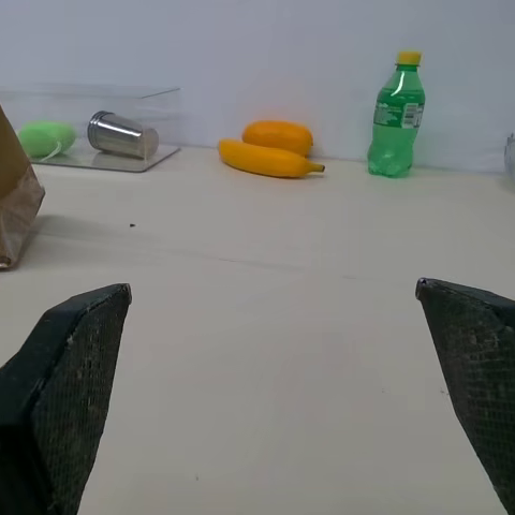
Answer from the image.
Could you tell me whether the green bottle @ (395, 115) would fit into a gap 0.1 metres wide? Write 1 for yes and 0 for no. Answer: 1
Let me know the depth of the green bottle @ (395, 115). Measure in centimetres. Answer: 55.4 centimetres
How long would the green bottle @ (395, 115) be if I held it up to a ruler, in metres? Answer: 0.161 metres
